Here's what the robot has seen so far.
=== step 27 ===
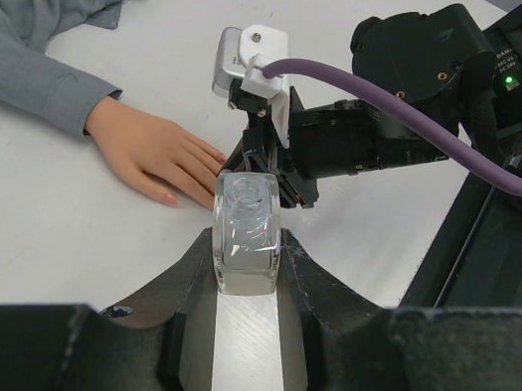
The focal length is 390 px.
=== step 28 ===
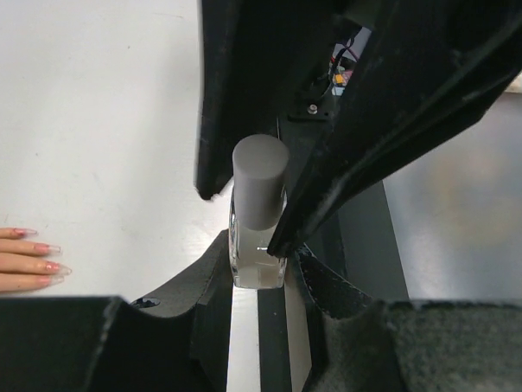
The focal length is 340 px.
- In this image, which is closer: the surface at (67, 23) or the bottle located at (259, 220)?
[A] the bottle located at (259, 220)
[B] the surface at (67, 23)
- A
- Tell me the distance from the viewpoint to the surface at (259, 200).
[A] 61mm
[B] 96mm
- B
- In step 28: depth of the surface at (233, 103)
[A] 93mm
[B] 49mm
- A
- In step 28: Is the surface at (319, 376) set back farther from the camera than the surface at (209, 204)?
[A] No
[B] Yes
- A
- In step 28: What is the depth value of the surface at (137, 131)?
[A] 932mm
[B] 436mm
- B
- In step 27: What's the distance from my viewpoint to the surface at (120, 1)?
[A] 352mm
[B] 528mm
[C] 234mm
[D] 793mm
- B
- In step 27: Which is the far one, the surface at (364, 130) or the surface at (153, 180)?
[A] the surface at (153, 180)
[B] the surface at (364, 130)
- A
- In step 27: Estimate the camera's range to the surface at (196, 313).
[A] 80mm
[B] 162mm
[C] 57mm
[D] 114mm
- A
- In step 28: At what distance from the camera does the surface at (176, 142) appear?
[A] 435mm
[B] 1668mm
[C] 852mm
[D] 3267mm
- A
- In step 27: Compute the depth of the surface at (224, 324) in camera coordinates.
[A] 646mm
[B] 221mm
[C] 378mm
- C
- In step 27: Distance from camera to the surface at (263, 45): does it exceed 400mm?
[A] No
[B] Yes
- A
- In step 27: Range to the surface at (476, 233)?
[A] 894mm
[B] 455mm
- B
